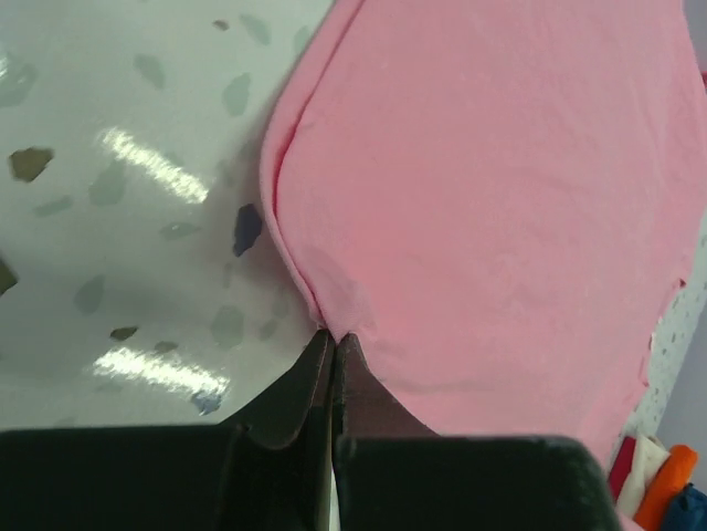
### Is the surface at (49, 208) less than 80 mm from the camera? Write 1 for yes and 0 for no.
0

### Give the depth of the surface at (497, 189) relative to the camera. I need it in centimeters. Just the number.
26

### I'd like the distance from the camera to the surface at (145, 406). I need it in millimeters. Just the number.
166

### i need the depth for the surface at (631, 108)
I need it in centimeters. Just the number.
36

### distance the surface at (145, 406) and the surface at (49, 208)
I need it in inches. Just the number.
3

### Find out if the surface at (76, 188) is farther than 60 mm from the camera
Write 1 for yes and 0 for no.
1

